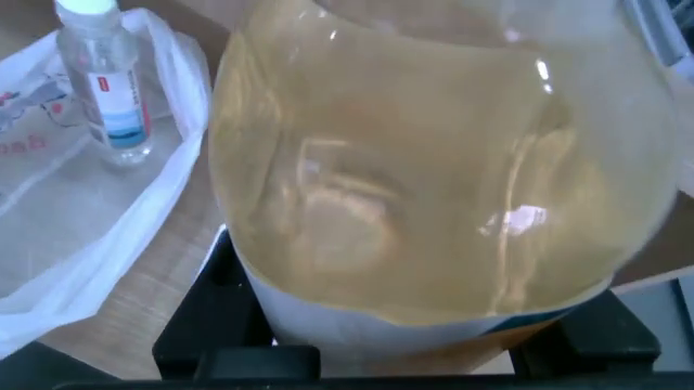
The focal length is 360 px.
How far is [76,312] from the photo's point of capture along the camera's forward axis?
0.979ft

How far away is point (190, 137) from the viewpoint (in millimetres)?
414

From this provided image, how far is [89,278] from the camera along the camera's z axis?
1.027ft

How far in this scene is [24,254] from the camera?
34.2 cm

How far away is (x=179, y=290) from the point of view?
0.389 metres

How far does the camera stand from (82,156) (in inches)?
16.11
